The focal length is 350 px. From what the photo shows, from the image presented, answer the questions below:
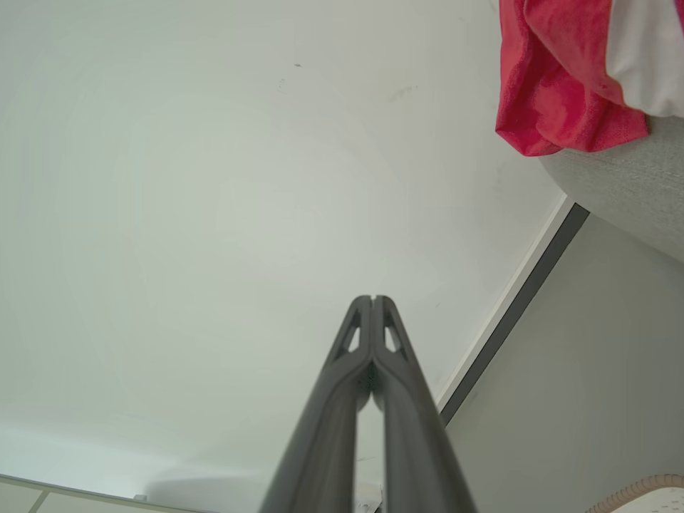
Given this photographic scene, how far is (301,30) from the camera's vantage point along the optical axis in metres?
0.540

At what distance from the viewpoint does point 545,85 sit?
25.9 cm

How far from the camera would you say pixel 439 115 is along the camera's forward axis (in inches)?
22.90

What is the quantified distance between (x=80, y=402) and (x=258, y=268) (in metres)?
0.595

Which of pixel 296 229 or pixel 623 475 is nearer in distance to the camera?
pixel 623 475

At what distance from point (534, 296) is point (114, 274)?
867 millimetres

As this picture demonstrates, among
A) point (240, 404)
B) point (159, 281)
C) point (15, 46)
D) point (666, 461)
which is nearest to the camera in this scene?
point (666, 461)

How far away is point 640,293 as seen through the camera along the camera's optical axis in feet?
1.625

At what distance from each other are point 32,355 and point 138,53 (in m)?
0.688

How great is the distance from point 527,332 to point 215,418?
792mm

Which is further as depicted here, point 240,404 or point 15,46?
point 240,404

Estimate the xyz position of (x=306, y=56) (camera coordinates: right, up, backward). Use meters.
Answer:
(-0.054, 0.301, -0.554)

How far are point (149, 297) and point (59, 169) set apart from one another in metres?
0.267

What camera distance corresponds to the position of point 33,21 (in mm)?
538

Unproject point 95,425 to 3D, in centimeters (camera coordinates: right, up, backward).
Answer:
(-63.0, -43.1, -90.0)

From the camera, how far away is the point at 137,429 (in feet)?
2.984

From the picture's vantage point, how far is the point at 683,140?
0.590 ft

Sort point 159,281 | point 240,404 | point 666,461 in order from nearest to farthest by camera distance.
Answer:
point 666,461 < point 159,281 < point 240,404

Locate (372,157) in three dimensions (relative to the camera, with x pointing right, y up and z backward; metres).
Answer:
(0.053, 0.170, -0.615)

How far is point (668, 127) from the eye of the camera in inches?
7.42

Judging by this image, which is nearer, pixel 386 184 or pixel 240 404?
pixel 386 184

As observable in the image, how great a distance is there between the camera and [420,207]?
0.649 meters

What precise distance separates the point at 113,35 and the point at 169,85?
3.66 inches
